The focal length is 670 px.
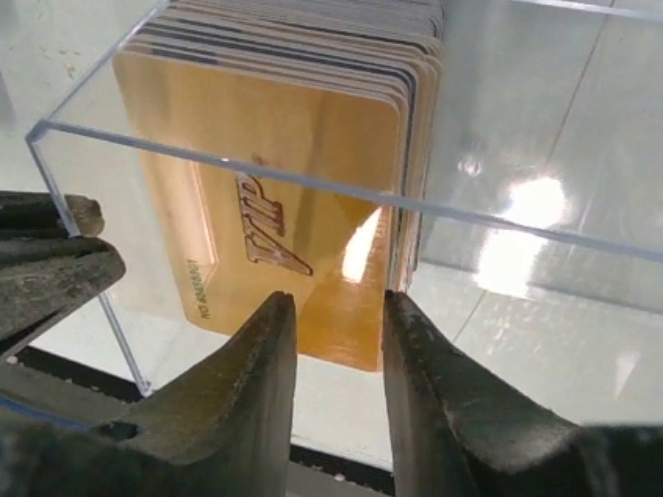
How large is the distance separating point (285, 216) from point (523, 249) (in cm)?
7.6

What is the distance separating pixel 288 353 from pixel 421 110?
0.166 feet

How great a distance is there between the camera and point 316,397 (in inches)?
11.19

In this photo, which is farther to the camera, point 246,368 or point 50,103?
point 50,103

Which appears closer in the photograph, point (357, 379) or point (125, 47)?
point (125, 47)

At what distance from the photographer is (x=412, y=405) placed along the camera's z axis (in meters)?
0.091

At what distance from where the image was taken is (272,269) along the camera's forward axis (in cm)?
15.4

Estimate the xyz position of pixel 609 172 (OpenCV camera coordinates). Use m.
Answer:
(0.065, -0.018, 0.155)

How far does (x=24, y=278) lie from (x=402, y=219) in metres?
0.071

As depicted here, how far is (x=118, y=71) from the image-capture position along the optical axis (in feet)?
0.404

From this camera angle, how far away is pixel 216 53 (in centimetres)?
11.9

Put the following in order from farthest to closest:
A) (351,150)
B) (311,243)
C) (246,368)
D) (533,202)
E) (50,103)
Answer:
(50,103) → (533,202) → (311,243) → (351,150) → (246,368)

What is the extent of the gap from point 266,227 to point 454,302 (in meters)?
0.086

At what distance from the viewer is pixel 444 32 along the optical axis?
141 mm

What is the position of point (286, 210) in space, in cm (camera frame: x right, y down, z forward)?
(-0.9, -0.8, 13.7)

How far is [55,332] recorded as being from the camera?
313 mm

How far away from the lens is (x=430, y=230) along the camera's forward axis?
0.615ft

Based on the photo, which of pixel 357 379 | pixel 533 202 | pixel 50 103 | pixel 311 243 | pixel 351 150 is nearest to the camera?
pixel 351 150

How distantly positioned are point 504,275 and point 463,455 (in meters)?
0.135

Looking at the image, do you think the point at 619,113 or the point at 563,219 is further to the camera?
the point at 563,219

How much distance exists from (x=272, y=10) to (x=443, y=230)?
0.271 ft

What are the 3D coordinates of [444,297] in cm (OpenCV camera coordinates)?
(3.5, 1.5, 20.8)

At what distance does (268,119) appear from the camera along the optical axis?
4.76 inches
